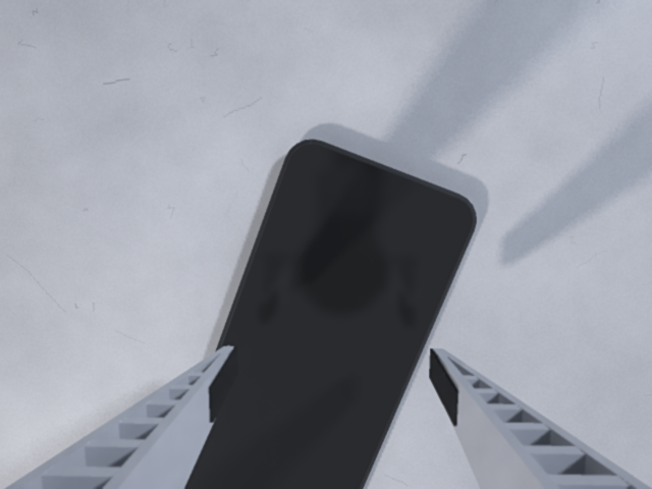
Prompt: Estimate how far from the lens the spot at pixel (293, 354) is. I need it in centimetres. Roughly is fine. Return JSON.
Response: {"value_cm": 16}

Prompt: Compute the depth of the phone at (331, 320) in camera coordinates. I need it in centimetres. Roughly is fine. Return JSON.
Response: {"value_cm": 16}

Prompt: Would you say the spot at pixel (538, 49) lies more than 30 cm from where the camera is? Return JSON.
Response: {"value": false}

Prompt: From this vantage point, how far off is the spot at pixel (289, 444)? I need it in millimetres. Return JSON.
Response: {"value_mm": 168}

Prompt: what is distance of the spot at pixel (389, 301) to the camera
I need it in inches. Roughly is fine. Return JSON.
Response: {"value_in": 6}

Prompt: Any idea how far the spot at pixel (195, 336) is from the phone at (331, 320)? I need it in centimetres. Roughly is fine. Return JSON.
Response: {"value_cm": 6}

